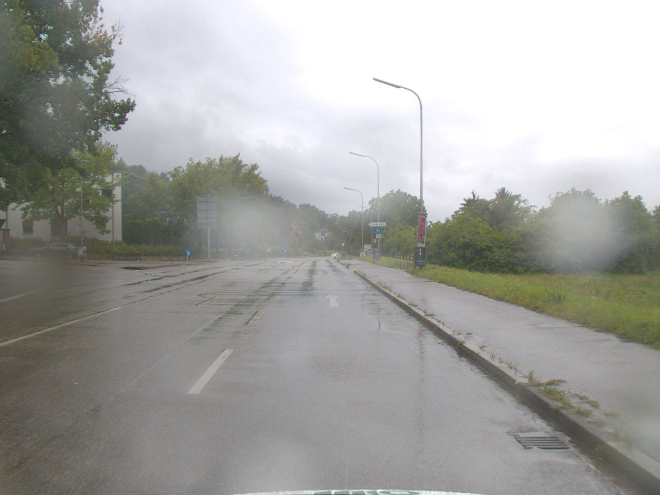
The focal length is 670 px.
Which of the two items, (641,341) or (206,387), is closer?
(206,387)

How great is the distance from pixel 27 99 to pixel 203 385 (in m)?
28.9

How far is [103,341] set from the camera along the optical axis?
10.5m

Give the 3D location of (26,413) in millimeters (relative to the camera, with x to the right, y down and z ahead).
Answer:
(-2780, 1443, 6114)

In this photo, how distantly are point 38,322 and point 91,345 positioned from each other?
3.27 meters

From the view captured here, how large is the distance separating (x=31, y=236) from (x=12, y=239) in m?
3.32

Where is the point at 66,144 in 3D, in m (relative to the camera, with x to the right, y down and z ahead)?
(-12.59, -4.71, 31.82)

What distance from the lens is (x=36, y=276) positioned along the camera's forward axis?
3303 cm

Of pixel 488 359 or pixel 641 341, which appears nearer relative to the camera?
pixel 488 359

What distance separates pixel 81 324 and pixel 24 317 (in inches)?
72.4

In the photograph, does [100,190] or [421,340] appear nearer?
[421,340]

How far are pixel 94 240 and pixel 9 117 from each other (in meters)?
47.1

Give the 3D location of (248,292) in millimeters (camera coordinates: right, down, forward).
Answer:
(-2652, 1387, 21542)

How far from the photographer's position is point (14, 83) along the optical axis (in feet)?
84.9

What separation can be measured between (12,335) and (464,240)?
2828 inches

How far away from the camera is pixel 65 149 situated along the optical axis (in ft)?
94.5

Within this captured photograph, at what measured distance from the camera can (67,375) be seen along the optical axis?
7933 mm

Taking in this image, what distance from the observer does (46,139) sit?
30.4m

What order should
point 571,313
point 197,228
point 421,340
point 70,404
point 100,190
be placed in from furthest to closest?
point 197,228 → point 100,190 → point 571,313 → point 421,340 → point 70,404

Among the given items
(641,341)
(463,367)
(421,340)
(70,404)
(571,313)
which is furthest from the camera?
(571,313)

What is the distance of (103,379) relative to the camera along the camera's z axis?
762 centimetres

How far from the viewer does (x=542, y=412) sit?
20.6 feet

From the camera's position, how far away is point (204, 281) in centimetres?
2748
